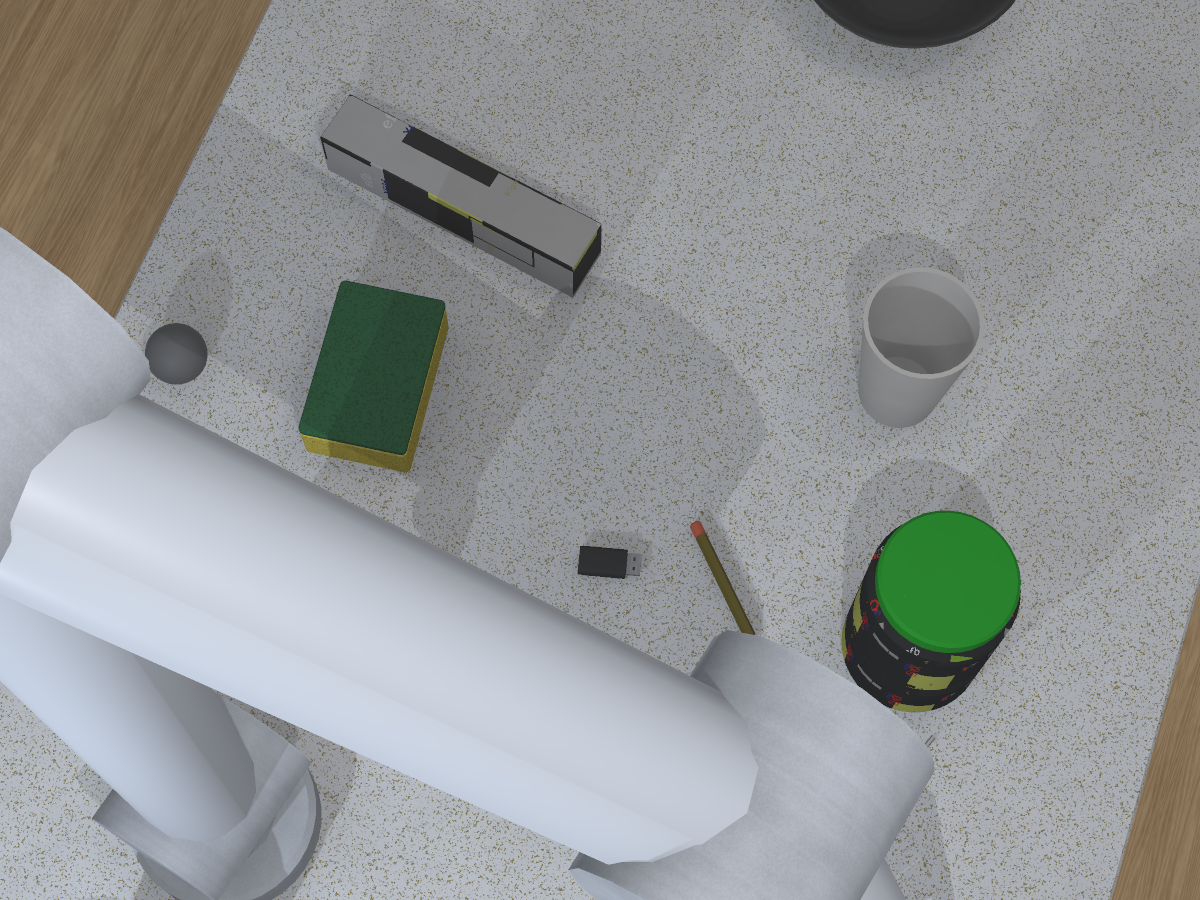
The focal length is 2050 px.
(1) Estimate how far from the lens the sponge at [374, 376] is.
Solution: 1.30 m.
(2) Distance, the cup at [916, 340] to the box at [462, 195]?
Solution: 0.31 m.
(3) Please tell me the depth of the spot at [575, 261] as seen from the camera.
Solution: 1.32 m.
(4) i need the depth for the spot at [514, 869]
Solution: 1.24 m.
